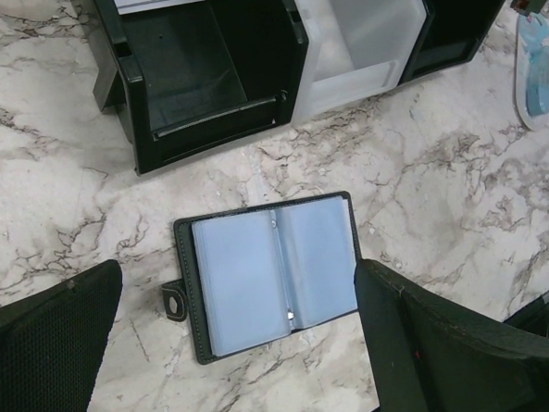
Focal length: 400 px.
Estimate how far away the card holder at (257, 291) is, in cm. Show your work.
Physical size ≈ 10.1 cm
Opposite edges: (249, 207), (273, 340)
Size in the image = √((273 - 249)² + (340 - 207)²) = 135 px
Depth = focal length × physical size / size in the image = 400 × 10.1 / 135 = 29.9 cm
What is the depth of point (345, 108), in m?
0.36
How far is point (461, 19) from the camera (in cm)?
39.1
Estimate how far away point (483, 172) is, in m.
0.45
